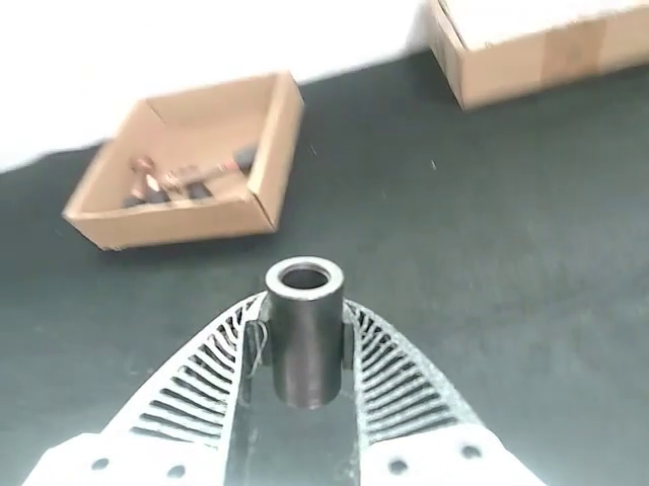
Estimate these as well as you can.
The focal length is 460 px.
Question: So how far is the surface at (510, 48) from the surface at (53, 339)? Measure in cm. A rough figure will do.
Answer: Approximately 39 cm.

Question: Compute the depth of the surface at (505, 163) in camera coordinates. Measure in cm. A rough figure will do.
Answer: Approximately 31 cm.

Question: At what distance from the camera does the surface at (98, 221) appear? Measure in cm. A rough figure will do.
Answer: Approximately 32 cm.

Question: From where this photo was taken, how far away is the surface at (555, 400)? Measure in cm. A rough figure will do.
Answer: Approximately 21 cm.

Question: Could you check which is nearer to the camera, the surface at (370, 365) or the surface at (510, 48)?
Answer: The surface at (370, 365).

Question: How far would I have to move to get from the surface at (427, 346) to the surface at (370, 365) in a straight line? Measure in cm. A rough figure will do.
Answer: Approximately 15 cm.

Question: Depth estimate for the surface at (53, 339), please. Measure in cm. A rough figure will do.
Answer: Approximately 33 cm.

